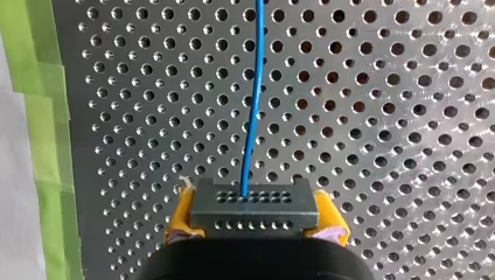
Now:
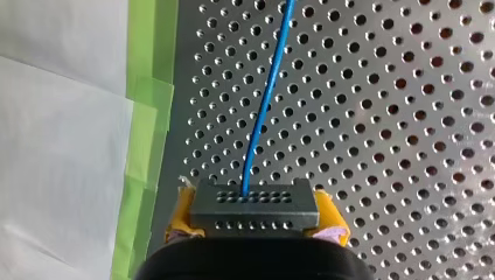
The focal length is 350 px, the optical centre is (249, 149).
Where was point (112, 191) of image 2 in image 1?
[27, 201]
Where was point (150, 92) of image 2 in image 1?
[39, 79]
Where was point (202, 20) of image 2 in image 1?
out of view
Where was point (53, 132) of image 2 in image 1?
out of view
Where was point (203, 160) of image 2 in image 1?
[117, 145]
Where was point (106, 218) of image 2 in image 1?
[28, 233]
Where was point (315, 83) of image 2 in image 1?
[218, 34]
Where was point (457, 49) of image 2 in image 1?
out of view
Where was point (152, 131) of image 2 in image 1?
[52, 123]
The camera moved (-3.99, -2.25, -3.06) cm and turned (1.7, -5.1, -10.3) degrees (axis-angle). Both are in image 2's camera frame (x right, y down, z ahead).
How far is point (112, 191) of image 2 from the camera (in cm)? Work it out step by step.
In image 1: (27, 201)
Lens distortion: small
Without the rotation = (27, 201) rotated by (-1.7, 5.1, 10.3) degrees = (62, 173)
Parallax in x = 62 - 112 = -50 px
Pixels from centre = 62 - 249 = -187 px
Depth = (focal length * move right - pixels from centre * move ahead) / parallax = (350 * (-3.99) - (-187) * (-3.06)) / (-50) = (-1396.5 - 572.22) / (-50) = -1968.72 / (-50) = 39.4 cm
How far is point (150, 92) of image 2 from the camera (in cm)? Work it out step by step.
In image 1: (39, 79)
Lens distortion: small
Without the rotation = (39, 79) rotated by (-1.7, 5.1, 10.3) degrees = (94, 61)
Parallax in x = 94 - 150 = -56 px
Pixels from centre = 94 - 249 = -155 px
Depth = (focal length * move right - pixels from centre * move ahead) / parallax = (350 * (-3.99) - (-155) * (-3.06)) / (-56) = (-1396.5 - 474.3) / (-56) = -1870.8 / (-56) = 33.4 cm
